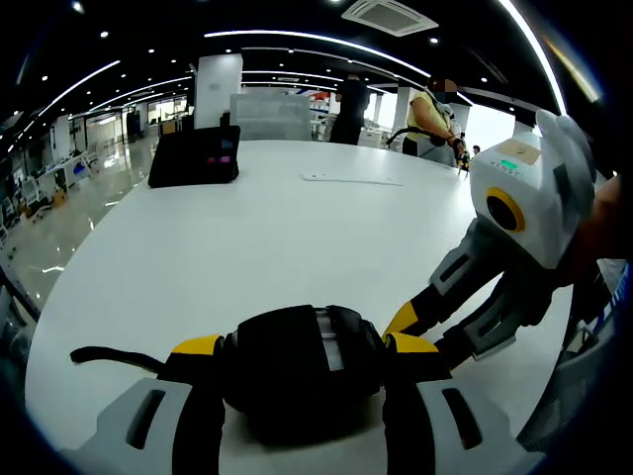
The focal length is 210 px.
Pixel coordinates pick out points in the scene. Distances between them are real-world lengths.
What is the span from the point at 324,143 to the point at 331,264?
961 mm

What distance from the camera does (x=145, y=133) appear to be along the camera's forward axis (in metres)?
3.577

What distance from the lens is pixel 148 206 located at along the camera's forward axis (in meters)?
0.332

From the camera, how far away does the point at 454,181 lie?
827 mm

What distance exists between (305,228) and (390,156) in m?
0.919

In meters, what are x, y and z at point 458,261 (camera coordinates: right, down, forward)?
(0.110, 0.016, 0.128)

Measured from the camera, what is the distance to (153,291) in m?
0.180

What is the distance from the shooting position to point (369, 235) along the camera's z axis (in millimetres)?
317

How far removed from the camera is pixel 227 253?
24.9 centimetres

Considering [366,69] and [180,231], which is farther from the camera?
[366,69]

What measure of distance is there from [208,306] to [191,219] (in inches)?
7.33

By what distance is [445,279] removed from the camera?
13.2 cm

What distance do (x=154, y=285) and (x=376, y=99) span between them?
23.844 feet

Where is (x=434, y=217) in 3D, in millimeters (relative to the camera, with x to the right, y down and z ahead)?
(281, -54, 417)

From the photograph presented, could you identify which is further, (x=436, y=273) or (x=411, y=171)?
(x=411, y=171)

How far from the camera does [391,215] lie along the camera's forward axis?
1.276 feet

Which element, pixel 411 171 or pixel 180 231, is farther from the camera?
pixel 411 171
